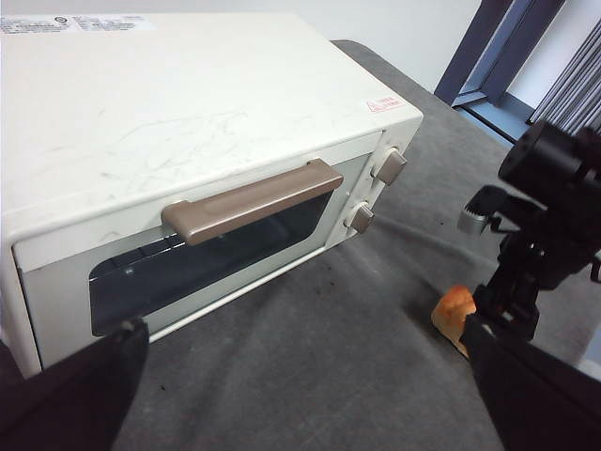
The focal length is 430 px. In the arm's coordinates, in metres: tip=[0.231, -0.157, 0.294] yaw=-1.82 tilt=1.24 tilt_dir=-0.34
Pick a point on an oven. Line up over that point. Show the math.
Oven: pixel (189, 123)
Spot straight below the gripper: (268, 431)
Offset right in the picture ≈ -0.070 m
Offset up in the picture ≈ 0.189 m
Picture right, in the arm's axes = (cos(yaw), sin(yaw)) = (cos(-1.82), sin(-1.82)) = (-0.247, -0.969)
Picture up, in the arm's axes = (-sin(yaw), cos(yaw)) = (0.969, -0.247)
Move = offset right × picture right + offset up × picture up = -0.070 × (-0.247, -0.969) + 0.189 × (0.969, -0.247) = (0.200, 0.021) m
Target = tip + move = (0.231, -0.157) + (0.200, 0.021) = (0.431, -0.136) m
Length of the move = √(0.200² + 0.021²) = 0.201 m
Lined up before moving (within 0.02 m)? 0.201 ≥ 0.02, so no
